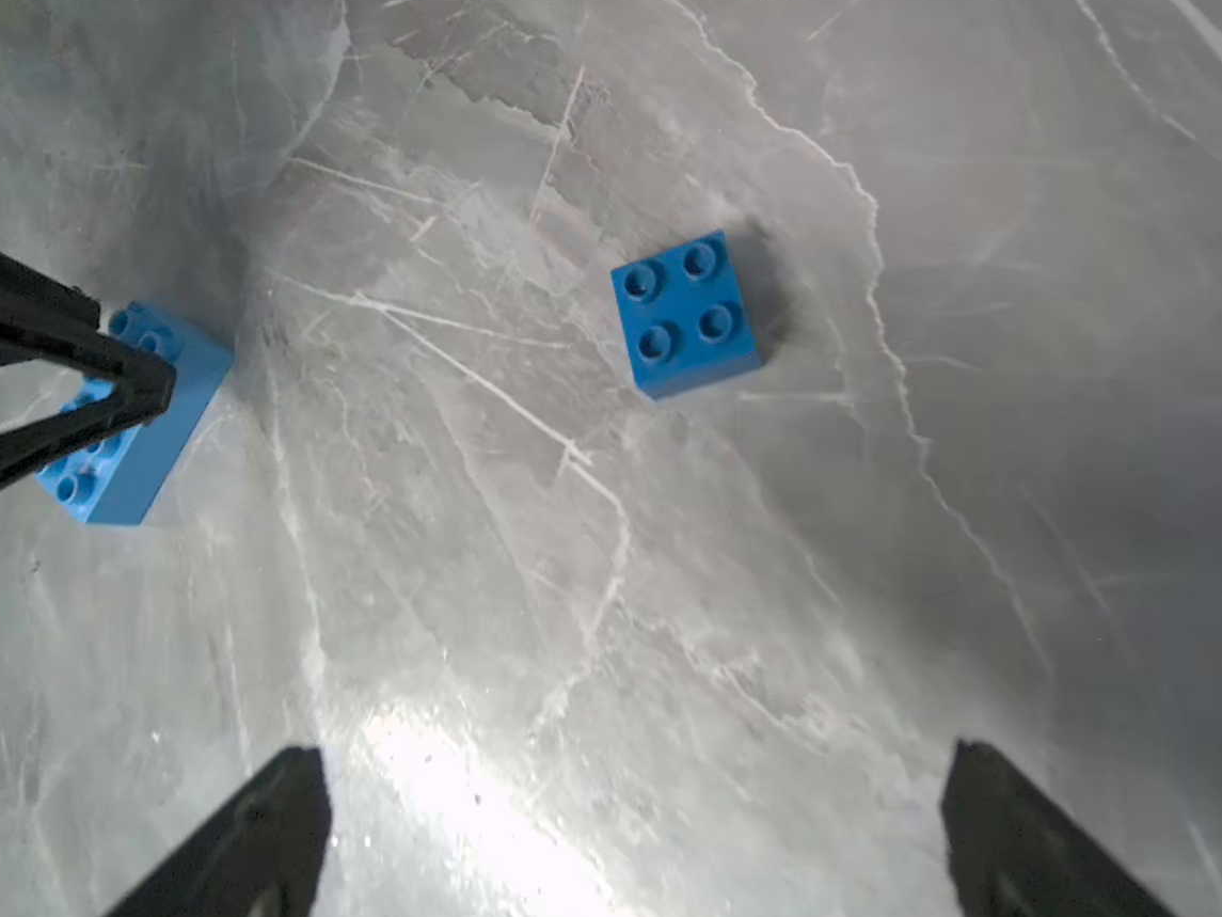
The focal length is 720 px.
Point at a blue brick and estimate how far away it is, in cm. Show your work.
Pixel: (691, 343)
Endpoints: (664, 252), (703, 384)
Apparent span = √((703 - 664)² + (384 - 252)²) = 138 px
Actual span ≈ 3.4 cm
Distance = focal length · actual span / apparent span = 720 · 3.4 / 138 = 17.7 cm
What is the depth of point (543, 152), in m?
0.229
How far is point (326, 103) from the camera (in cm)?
26.1
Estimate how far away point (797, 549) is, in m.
0.182
